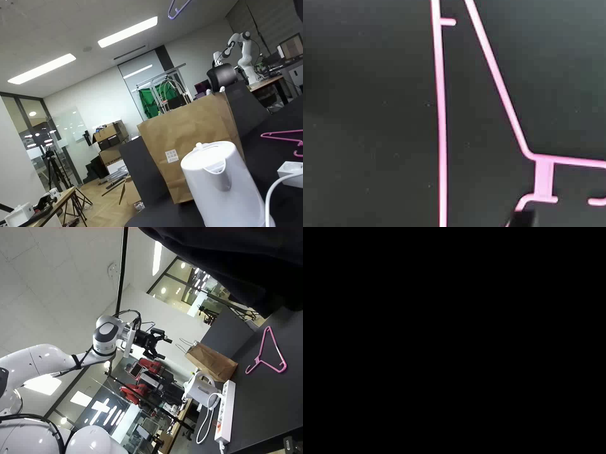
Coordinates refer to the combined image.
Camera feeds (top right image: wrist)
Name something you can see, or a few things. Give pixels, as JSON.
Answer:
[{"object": "pink hanger", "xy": [544, 179]}]

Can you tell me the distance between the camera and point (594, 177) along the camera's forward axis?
55.6cm

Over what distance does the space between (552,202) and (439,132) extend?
5.65 inches

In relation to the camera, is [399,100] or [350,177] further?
[350,177]

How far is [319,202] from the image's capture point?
0.663 metres

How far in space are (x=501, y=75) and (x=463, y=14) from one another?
0.223ft

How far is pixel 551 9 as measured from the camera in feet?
1.671

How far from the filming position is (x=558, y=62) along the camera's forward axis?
20.65 inches

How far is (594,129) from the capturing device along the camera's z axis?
1.764ft

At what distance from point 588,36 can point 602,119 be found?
0.281ft

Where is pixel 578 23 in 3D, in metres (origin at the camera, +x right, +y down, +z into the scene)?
(0.116, -0.087, 0.507)

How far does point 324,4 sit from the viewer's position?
1.883 ft

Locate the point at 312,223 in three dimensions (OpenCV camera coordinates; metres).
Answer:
(-0.163, 0.132, 0.678)

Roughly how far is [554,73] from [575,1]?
0.073m

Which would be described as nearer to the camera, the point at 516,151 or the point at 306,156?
the point at 516,151

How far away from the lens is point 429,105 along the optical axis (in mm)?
580

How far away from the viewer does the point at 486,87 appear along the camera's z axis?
55.5cm
